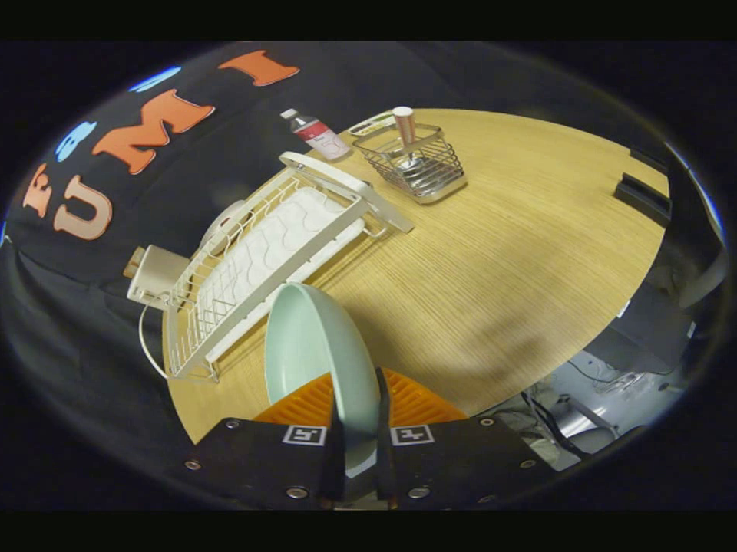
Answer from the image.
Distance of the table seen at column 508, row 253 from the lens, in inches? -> 8.5 inches or so.
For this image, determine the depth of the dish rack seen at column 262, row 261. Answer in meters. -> I'd say 0.384 meters.
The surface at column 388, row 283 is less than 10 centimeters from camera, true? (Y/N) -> N
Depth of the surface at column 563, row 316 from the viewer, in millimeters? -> It's about 172 millimeters away.
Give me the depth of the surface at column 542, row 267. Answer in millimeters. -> The surface at column 542, row 267 sits about 197 millimeters away.
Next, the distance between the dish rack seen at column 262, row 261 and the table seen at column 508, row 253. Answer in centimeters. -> That's roughly 35.0 centimeters.
